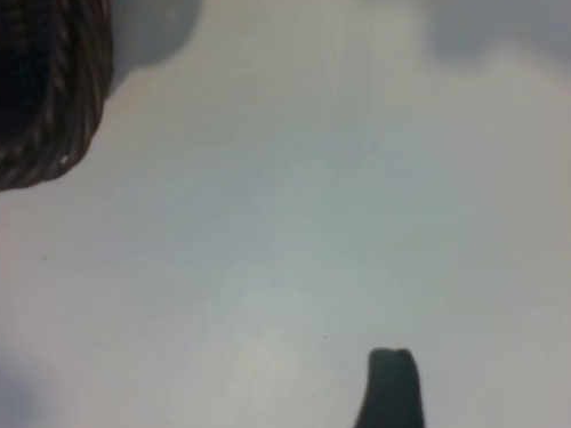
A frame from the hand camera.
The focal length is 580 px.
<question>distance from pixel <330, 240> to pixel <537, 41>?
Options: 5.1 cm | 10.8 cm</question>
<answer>10.8 cm</answer>
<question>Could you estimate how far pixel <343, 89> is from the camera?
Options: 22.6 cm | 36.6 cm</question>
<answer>22.6 cm</answer>
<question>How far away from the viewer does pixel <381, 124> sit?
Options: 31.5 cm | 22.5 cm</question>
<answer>22.5 cm</answer>
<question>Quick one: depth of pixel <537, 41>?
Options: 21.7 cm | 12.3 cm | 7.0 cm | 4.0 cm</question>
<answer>21.7 cm</answer>
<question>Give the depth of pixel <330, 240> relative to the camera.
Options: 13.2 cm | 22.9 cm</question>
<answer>22.9 cm</answer>
